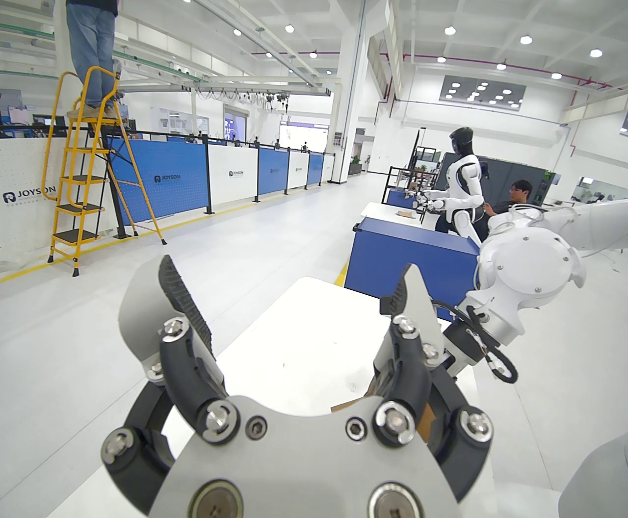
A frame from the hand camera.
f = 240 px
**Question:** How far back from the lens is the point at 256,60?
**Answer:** 649 cm.

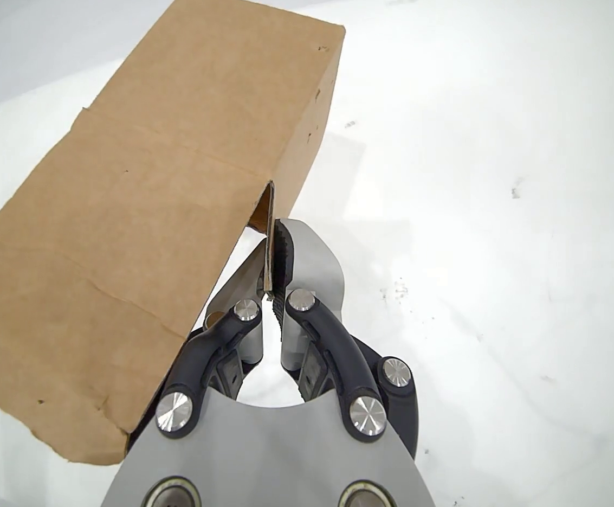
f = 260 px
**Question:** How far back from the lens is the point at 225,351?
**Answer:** 7 cm.

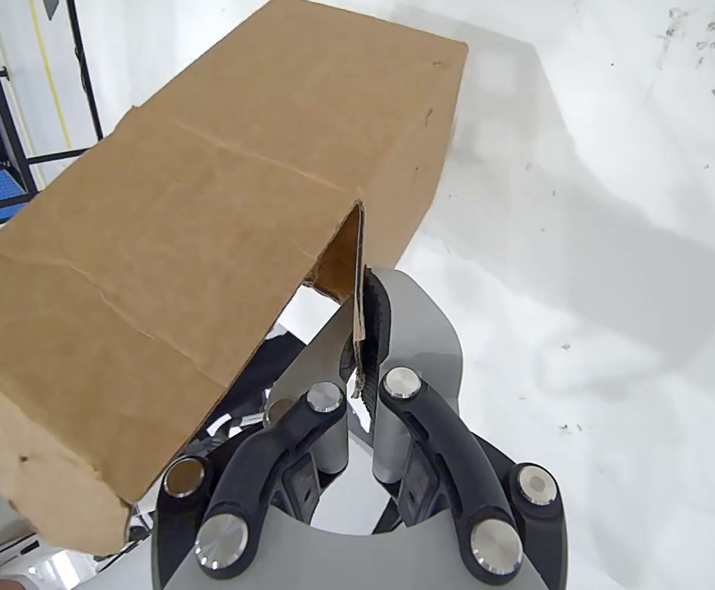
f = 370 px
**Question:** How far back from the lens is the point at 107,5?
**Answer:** 34 cm.

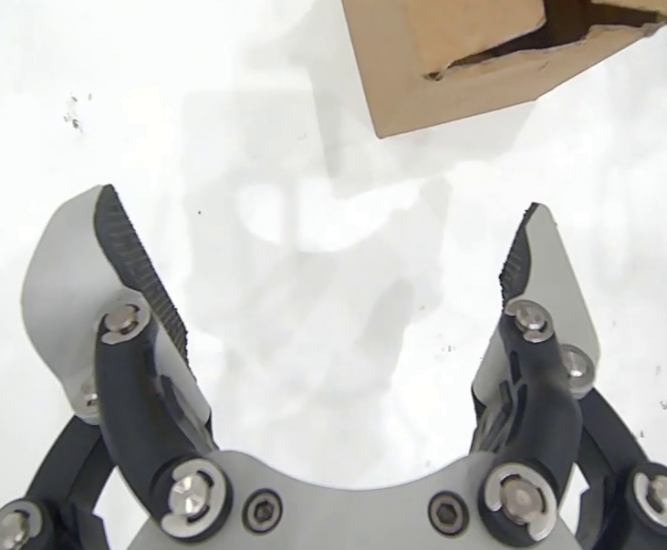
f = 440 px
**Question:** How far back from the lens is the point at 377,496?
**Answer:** 7 cm.

